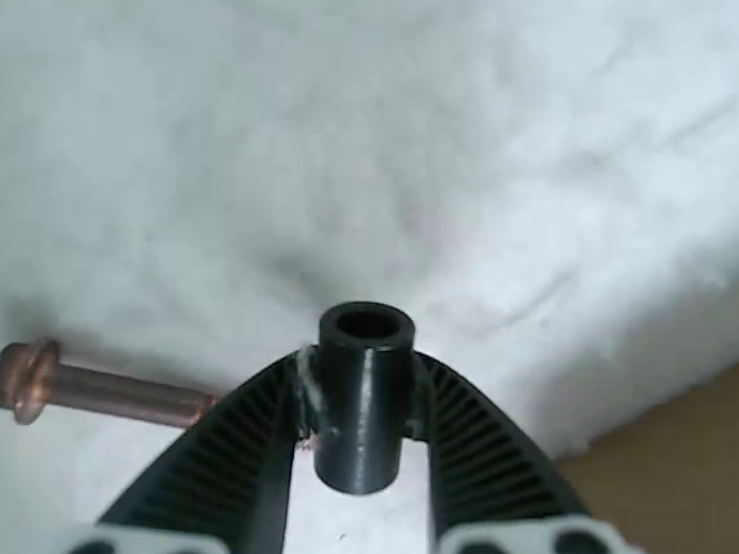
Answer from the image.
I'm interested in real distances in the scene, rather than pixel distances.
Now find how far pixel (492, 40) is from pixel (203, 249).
~81 mm

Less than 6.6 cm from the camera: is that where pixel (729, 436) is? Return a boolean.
false

